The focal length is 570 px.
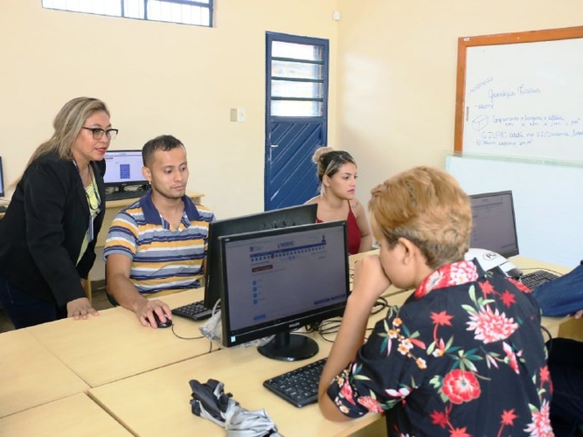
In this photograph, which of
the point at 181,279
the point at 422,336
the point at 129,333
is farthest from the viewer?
the point at 181,279

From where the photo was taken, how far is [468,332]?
3.71 ft

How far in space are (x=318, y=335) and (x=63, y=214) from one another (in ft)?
3.55

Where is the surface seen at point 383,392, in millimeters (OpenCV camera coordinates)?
(189, 360, 1174)

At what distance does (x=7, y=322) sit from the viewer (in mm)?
3798

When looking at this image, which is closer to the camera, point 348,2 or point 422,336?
point 422,336

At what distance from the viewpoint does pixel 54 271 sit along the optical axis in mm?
2068

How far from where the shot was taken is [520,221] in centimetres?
431

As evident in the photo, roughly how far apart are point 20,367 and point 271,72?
4.28m

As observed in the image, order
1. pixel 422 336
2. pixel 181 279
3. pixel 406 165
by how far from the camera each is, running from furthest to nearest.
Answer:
pixel 406 165 → pixel 181 279 → pixel 422 336

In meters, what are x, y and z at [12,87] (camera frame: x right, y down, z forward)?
(-1.96, -0.92, 3.99)

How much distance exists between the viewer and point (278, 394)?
4.84 ft

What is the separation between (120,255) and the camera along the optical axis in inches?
85.5

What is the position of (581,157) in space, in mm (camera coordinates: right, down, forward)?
(2082, -436, 4087)

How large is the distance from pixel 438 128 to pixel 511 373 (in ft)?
13.5

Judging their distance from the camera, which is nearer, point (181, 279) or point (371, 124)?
point (181, 279)

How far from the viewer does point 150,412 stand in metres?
1.39

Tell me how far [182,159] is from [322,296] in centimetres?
89

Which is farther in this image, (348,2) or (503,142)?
(348,2)

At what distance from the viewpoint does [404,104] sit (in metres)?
5.26

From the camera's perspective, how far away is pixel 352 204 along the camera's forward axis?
10.4 feet

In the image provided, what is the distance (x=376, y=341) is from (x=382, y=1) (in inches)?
188

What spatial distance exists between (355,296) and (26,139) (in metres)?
3.47
